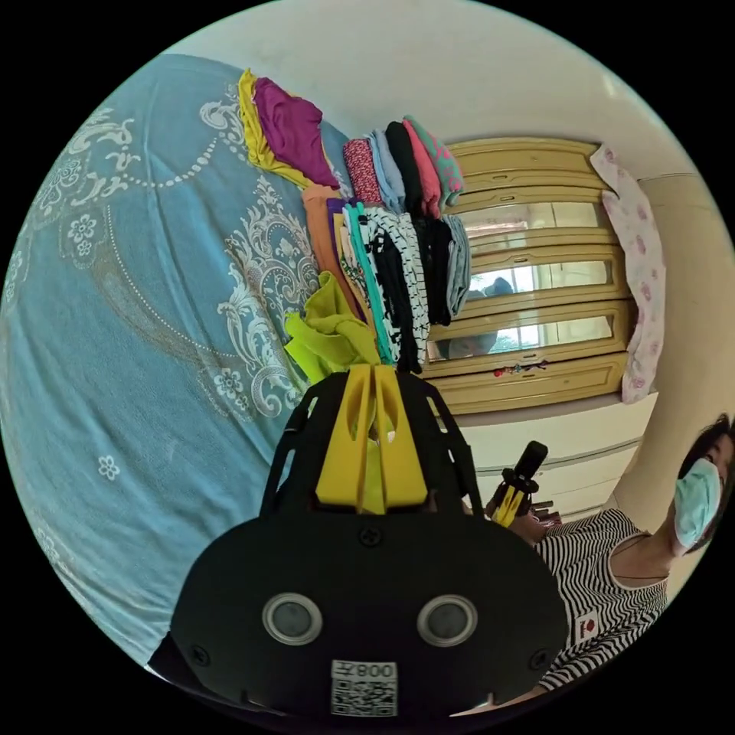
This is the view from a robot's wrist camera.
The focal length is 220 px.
Depth to the spot at x=357, y=281, please.
0.449 m.
Depth to the spot at x=476, y=292, please.
1.241 m.
Depth to the spot at x=221, y=504, please.
0.200 m.
Depth to the spot at x=384, y=344, please.
0.504 m.
Depth to the spot at x=518, y=334, please.
1.255 m.
Depth to the spot at x=544, y=302, please.
1.086 m.
